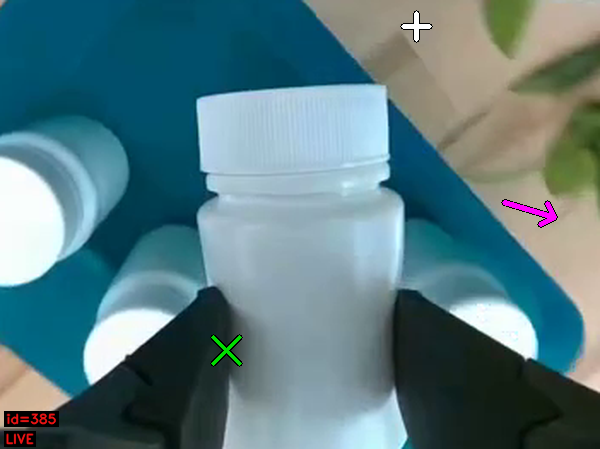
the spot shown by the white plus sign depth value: 20.3 centimeters
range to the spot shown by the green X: 9.3 centimeters
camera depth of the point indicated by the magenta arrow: 23.1 centimeters
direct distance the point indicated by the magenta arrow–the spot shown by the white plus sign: 9.7 centimeters
